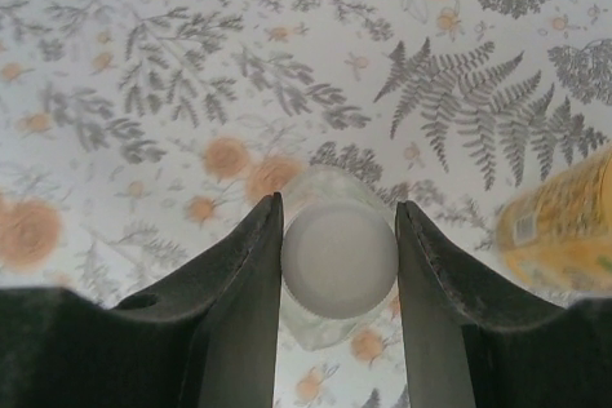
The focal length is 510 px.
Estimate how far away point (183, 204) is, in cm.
34.1
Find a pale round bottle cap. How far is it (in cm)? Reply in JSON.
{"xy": [338, 243], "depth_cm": 13.6}
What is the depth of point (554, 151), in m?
0.34
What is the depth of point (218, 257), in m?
0.10
